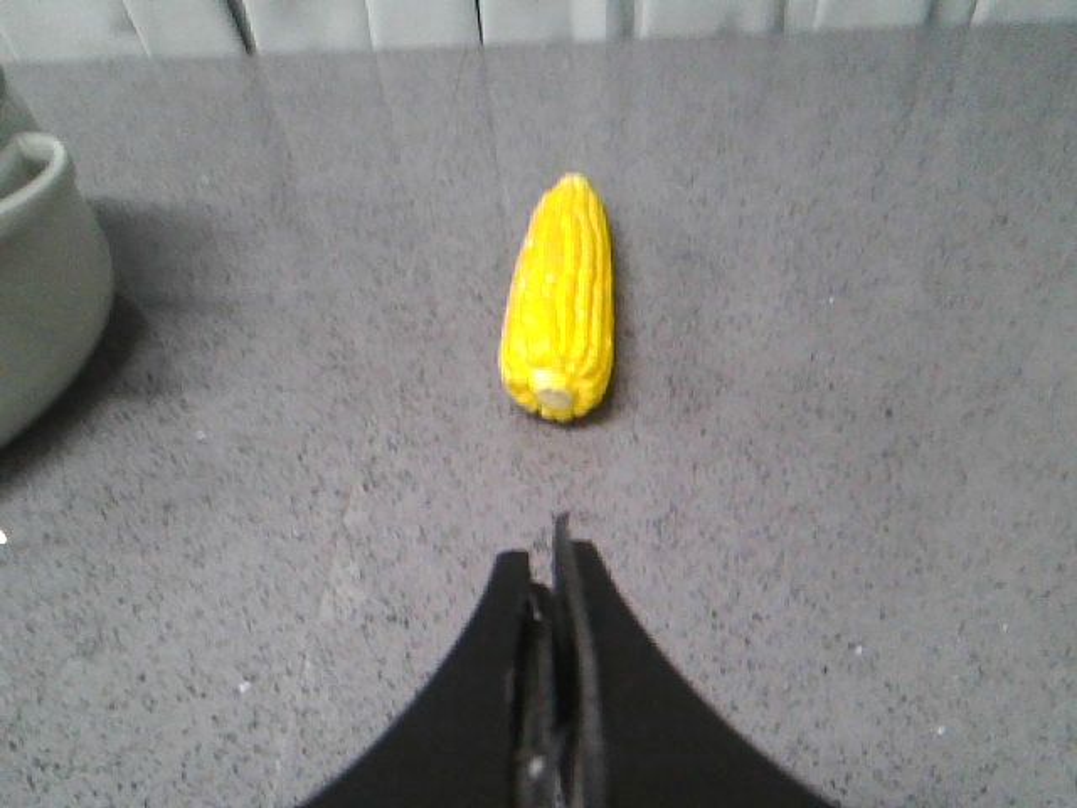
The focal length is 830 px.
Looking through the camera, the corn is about 37.1 centimeters away.
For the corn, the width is 4.9 centimeters.
